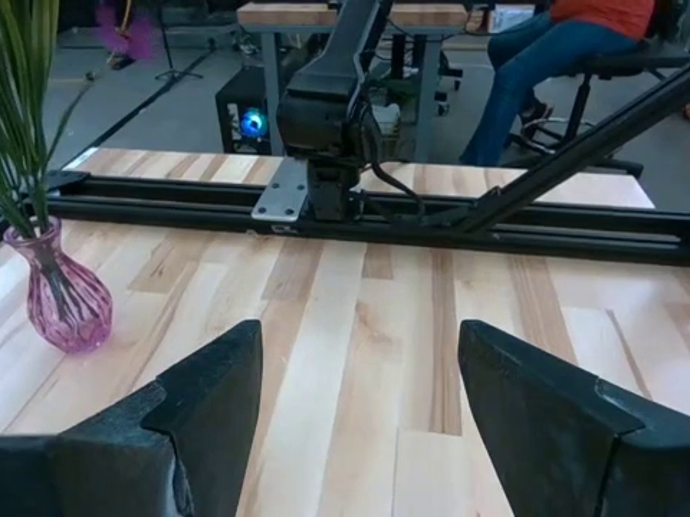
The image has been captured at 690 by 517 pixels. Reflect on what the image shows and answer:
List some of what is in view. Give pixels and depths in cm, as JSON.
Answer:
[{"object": "person", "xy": [558, 59], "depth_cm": 196.4}]

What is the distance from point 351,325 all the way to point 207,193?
0.851 feet

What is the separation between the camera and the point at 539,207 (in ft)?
1.667

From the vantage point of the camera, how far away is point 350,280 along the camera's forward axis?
0.443 metres

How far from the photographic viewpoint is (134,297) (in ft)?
1.382

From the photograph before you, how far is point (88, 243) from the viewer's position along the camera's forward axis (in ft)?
1.610

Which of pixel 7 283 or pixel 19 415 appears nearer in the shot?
pixel 19 415

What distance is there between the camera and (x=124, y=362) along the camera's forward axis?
362mm

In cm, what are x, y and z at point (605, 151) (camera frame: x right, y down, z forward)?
(21.9, -9.0, 40.5)

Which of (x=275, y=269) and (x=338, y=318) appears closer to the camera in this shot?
(x=338, y=318)

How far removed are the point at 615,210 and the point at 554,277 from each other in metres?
0.126

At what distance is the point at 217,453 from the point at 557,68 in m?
2.271

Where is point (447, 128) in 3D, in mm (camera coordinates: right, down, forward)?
(594, -758, 2758)

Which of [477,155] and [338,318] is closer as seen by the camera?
[338,318]

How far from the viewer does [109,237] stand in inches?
19.72

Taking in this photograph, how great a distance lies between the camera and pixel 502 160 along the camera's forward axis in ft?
7.729

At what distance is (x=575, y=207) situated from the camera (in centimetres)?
51.0

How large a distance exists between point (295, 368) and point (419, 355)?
0.098m
